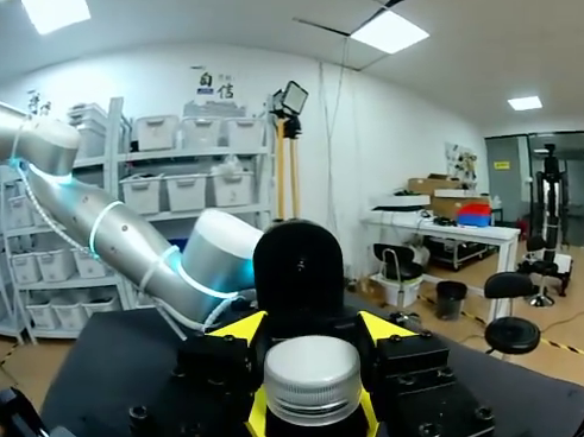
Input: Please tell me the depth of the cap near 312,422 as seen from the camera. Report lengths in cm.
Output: roughly 7.2 centimeters
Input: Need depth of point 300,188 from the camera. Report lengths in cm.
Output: roughly 231.4 centimeters
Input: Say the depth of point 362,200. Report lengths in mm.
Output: roughly 2608 millimeters
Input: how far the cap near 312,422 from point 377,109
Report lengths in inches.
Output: roughly 120.1 inches
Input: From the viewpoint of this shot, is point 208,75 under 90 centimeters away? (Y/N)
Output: N
